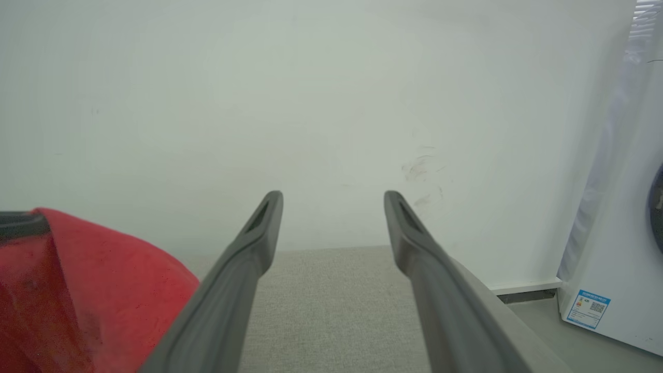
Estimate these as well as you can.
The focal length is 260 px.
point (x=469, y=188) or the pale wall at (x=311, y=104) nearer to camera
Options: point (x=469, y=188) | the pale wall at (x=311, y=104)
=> the pale wall at (x=311, y=104)
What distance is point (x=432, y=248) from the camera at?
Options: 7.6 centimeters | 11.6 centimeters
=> 7.6 centimeters
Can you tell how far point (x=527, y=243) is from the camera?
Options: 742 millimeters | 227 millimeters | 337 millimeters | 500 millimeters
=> 742 millimeters
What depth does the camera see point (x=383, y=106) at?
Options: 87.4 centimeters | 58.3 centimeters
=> 58.3 centimeters
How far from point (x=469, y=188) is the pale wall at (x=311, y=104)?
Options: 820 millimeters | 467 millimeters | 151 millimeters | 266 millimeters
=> 467 millimeters
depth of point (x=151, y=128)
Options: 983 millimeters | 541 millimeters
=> 541 millimeters
